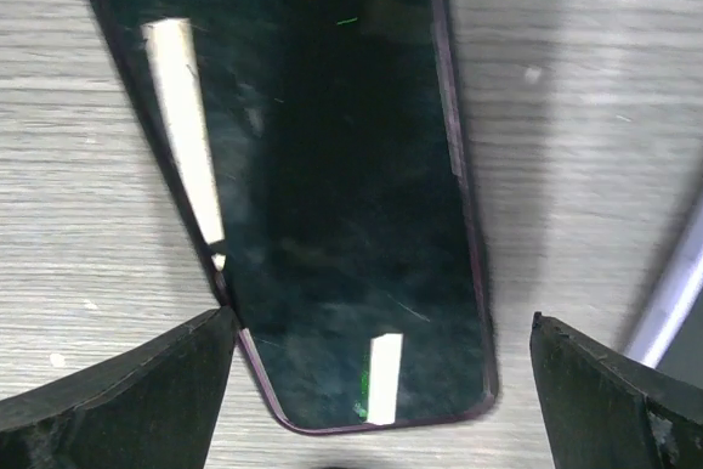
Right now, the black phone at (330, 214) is 3.6 cm from the gripper tips.
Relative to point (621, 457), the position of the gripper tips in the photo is higher.
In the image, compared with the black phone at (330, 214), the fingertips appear lower.
